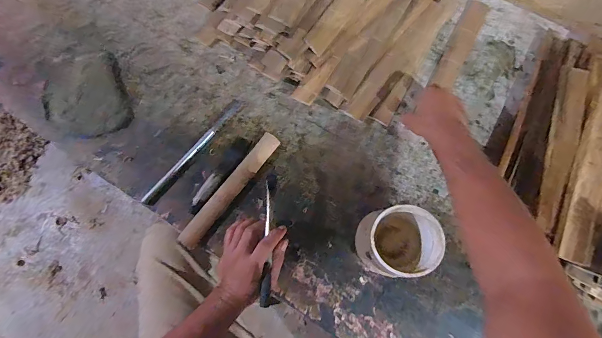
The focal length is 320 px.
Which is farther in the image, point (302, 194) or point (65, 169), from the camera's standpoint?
point (65, 169)

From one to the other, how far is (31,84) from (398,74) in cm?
69.6

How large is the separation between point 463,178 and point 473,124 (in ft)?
0.822

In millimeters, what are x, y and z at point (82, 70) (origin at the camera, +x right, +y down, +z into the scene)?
(-416, -188, 593)

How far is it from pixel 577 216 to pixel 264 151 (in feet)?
1.573

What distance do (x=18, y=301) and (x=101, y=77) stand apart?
0.832 metres

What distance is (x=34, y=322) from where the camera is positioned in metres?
0.946

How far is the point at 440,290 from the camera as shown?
1.723ft

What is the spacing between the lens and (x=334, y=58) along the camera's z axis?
1.904 feet

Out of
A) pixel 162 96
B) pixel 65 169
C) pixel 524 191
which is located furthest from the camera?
pixel 65 169

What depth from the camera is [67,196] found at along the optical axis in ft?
3.433

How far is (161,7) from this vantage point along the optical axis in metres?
0.664

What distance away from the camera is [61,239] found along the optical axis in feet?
3.310

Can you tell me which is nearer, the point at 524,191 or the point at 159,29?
the point at 524,191

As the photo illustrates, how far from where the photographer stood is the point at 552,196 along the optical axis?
0.506 meters

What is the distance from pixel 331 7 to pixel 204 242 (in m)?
0.465

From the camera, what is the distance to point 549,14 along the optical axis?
662 mm

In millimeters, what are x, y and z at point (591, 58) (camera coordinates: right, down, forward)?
(526, -201, 600)

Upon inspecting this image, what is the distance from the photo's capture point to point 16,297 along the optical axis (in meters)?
0.955

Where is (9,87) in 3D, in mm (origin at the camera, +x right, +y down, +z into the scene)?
(-556, -155, 589)

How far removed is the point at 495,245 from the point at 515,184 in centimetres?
24.8

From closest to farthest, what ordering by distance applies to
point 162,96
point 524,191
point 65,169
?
point 524,191, point 162,96, point 65,169
